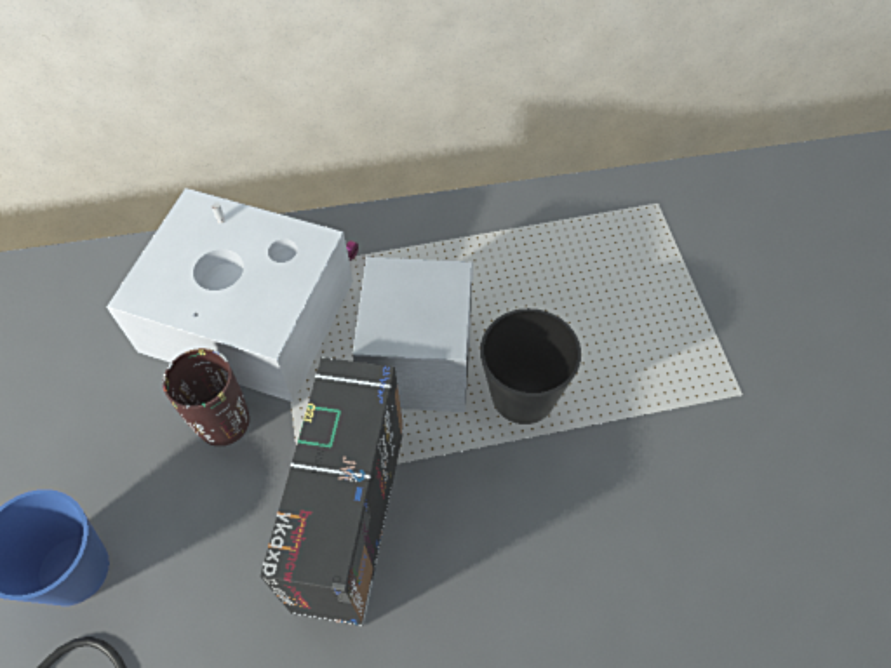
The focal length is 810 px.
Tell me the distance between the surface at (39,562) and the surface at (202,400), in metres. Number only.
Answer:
0.177
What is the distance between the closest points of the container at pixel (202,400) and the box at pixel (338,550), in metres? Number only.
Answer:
0.074
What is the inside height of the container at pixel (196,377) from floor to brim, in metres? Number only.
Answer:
0.077
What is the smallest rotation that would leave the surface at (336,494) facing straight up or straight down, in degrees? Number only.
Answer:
0
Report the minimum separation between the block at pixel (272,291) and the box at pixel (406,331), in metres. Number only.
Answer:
0.036
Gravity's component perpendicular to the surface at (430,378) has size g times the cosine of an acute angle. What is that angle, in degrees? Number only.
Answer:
90
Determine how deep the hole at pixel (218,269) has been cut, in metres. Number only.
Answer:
0.021
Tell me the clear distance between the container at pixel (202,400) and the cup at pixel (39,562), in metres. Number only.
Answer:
0.097
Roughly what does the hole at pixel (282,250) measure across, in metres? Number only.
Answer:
0.026
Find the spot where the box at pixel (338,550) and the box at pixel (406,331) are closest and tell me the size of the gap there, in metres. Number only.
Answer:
0.016
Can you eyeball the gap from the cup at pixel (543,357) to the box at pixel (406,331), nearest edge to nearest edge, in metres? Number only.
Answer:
0.010
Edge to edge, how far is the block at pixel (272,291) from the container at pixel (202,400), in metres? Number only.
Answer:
0.011
